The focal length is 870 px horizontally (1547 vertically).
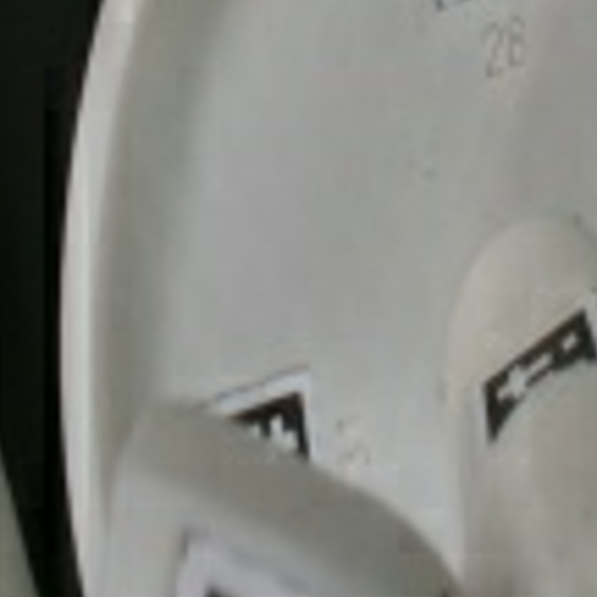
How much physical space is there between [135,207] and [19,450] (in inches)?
1.83

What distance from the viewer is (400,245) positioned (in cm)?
18.7

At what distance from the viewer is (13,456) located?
0.208 m

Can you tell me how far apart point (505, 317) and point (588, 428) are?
0.045m

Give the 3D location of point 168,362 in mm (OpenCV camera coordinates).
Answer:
(-28, 8, 196)

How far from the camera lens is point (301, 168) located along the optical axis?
0.187 m

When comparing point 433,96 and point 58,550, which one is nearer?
point 433,96

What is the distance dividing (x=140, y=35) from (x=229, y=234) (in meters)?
0.030

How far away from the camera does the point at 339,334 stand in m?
0.192

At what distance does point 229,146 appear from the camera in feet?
0.616

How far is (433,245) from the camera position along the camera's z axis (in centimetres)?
18.6

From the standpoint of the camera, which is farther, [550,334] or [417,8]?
[417,8]

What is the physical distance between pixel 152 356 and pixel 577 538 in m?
0.104

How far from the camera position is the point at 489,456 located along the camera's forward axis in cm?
14.1

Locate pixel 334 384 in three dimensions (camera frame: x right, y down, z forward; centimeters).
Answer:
(0.8, 1.1, 19.4)

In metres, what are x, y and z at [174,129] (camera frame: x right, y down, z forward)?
(-0.026, -0.020, 0.186)

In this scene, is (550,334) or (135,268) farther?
(135,268)

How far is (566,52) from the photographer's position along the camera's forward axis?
177mm

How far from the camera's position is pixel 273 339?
19.4cm

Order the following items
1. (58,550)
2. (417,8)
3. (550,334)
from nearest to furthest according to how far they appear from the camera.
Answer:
(550,334), (417,8), (58,550)

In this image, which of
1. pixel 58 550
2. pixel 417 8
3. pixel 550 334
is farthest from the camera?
pixel 58 550

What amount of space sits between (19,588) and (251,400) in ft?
0.187

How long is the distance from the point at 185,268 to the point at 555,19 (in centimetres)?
8.4
